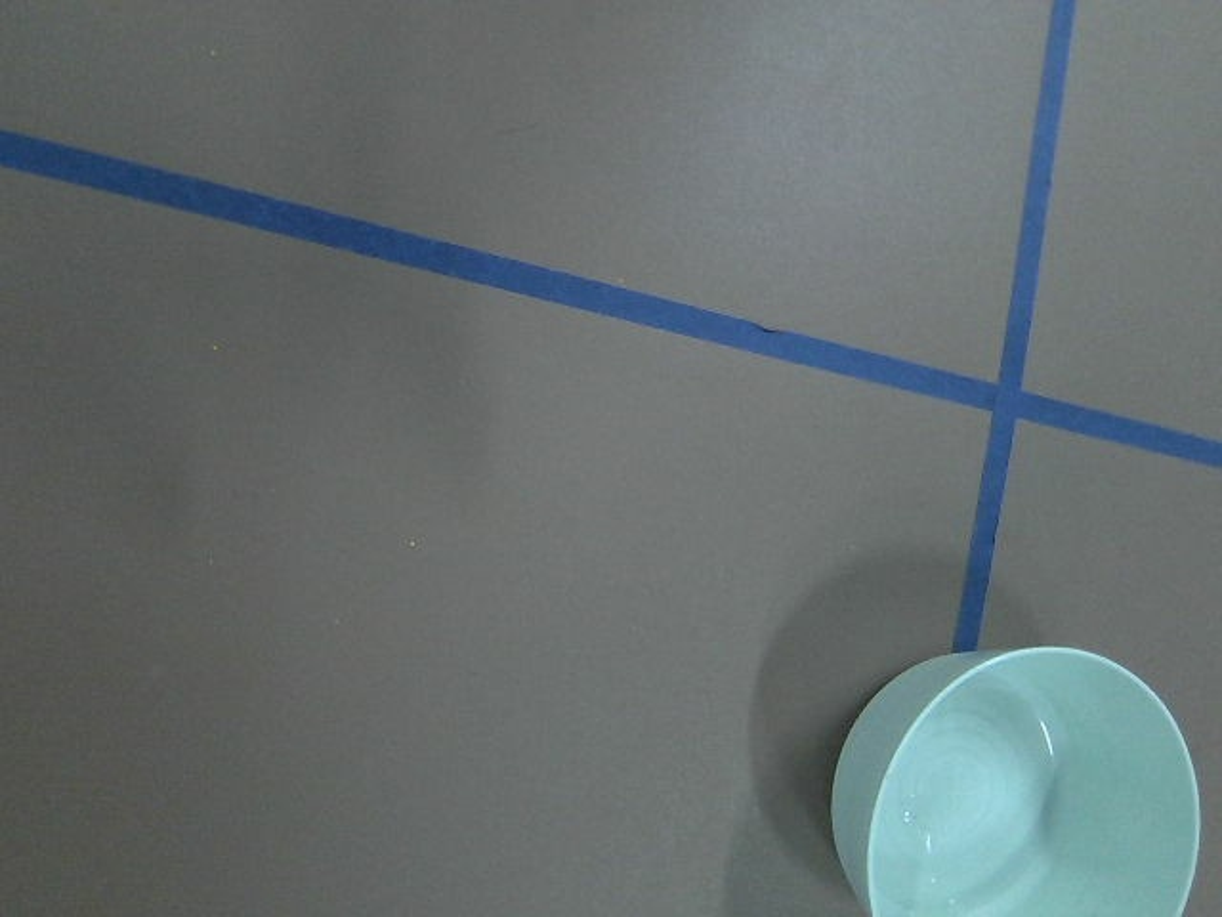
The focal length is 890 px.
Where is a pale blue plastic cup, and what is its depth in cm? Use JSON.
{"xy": [1016, 782], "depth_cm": 31.8}
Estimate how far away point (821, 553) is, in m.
0.306
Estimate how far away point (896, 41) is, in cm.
31.1
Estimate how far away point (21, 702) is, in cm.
25.2
